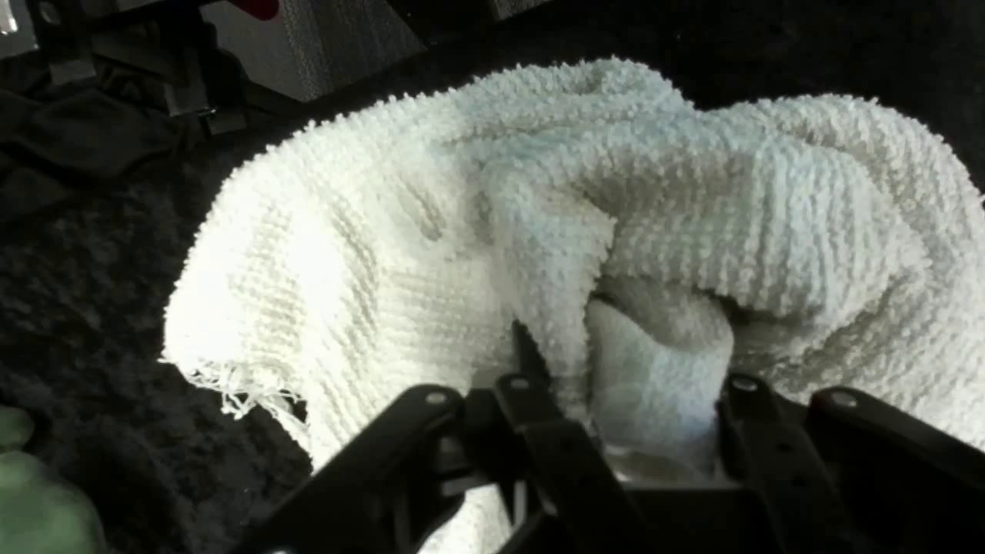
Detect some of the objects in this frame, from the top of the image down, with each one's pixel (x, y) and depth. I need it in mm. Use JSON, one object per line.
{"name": "black fabric", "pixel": [58, 143], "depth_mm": 1107}
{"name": "black fabric", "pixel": [85, 286], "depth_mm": 220}
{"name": "green plush object", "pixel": [41, 512], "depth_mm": 190}

